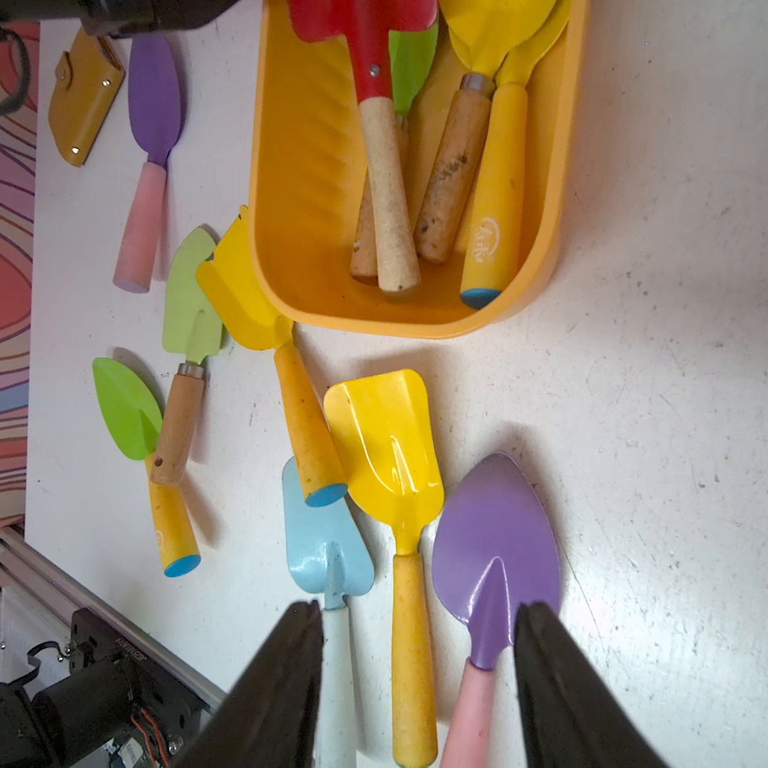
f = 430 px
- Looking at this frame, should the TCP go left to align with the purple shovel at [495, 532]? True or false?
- False.
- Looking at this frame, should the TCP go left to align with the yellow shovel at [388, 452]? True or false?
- True.
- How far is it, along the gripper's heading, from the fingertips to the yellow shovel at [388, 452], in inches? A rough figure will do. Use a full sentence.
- The along-axis distance from the fingertips to the yellow shovel at [388, 452] works out to 6 in.
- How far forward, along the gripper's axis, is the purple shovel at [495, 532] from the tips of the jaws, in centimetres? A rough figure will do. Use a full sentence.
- The approach depth from the fingertips to the purple shovel at [495, 532] is about 11 cm.
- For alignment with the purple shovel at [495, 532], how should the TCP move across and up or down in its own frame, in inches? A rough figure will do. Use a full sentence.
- The alignment correction needed for the purple shovel at [495, 532] in the tool frame is 1 in right and 3 in down.
